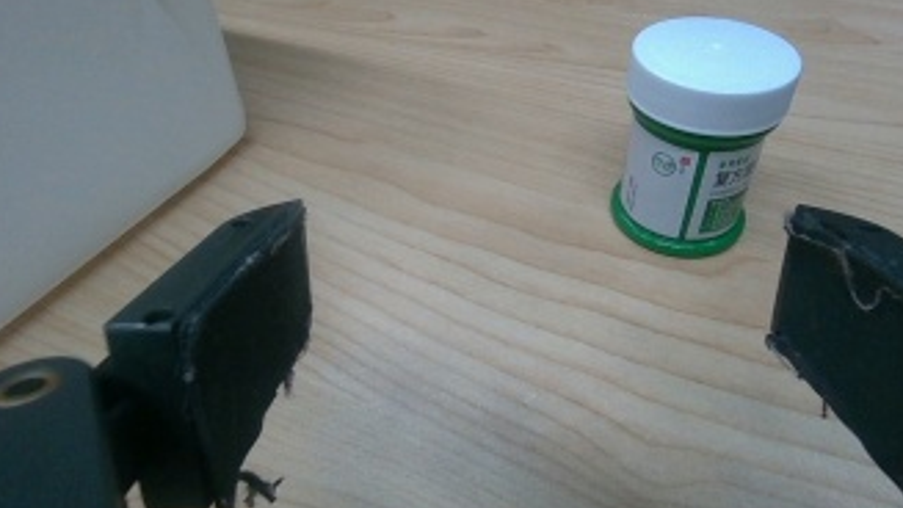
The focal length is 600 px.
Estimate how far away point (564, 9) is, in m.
0.299
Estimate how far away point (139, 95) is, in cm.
16.9
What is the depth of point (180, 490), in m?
0.065
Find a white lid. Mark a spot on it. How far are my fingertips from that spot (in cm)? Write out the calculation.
Where the fingertips would meet: at (529, 244), depth ~ 11.2 cm
White lid: at (713, 64), depth ~ 14.4 cm
Forward = object depth - fingertip depth = 14.4 - 11.2 = 3.2 cm
Right of the fingertips ~ 4.7 cm
Down from the fingertips ~ -4.1 cm
Total distance = sqrt(forward**2 + right**2 + down**2) = sqrt(3.2**2 + 4.7**2 + (-4.1)**2) = 7.0 cm
